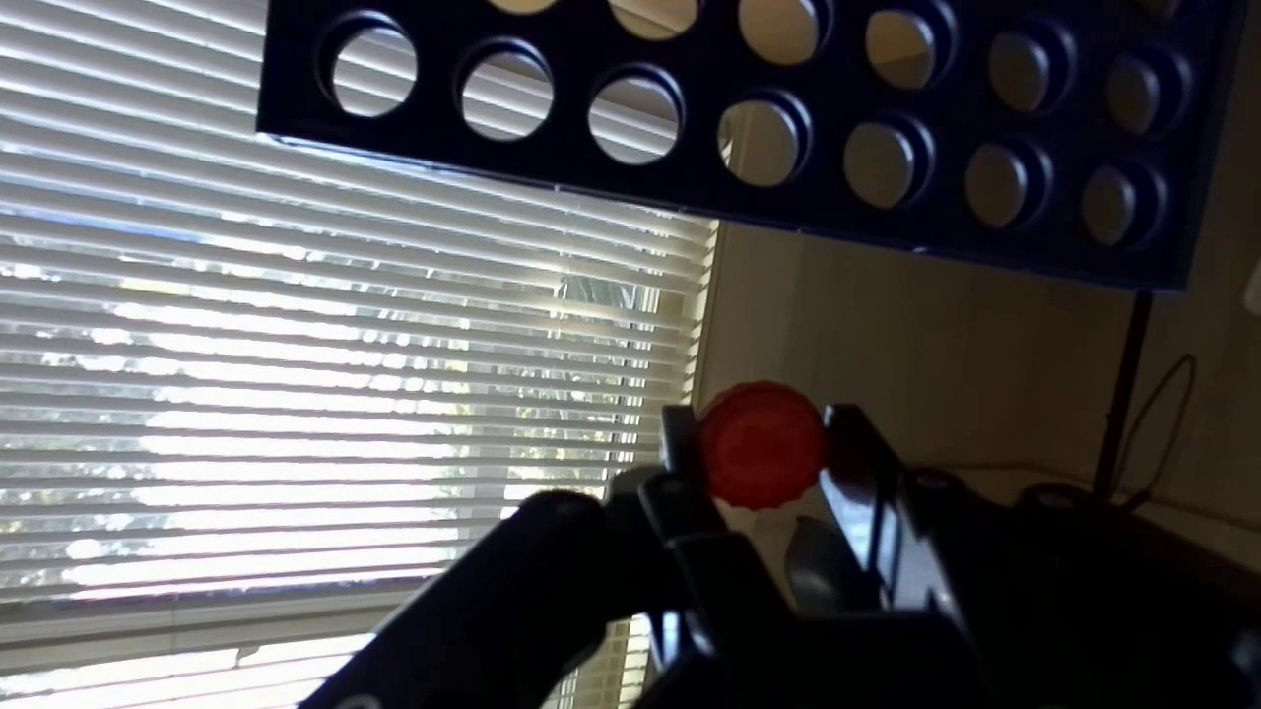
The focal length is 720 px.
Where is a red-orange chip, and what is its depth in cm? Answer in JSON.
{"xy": [763, 439], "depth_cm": 15.2}
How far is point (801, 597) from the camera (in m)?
0.65
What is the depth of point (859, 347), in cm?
93.9
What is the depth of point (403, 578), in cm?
73.1
